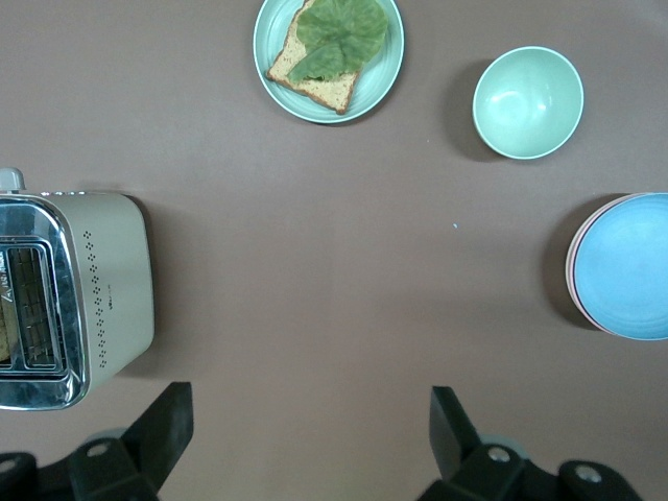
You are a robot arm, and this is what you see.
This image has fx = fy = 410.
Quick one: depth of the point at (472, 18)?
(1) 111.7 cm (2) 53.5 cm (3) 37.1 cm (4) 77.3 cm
(2) 53.5 cm
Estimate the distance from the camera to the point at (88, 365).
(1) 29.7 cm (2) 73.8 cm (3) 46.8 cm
(3) 46.8 cm
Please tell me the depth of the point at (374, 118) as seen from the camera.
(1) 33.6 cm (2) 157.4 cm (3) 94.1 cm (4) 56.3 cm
(4) 56.3 cm
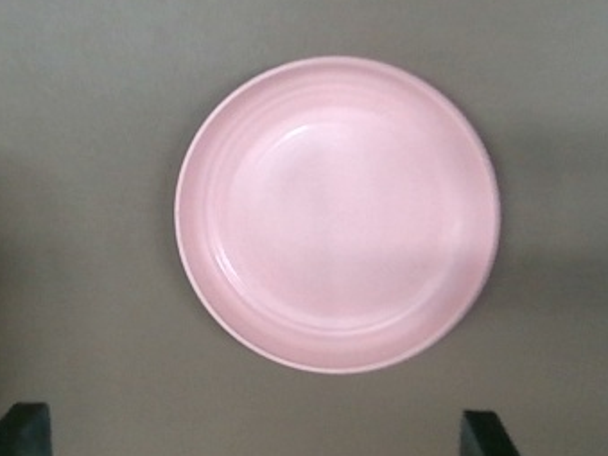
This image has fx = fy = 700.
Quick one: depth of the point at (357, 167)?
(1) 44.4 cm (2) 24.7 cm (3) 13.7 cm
(1) 44.4 cm
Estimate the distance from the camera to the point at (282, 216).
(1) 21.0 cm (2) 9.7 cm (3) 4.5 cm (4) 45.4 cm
(4) 45.4 cm
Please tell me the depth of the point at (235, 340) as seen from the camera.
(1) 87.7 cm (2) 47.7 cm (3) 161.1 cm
(2) 47.7 cm
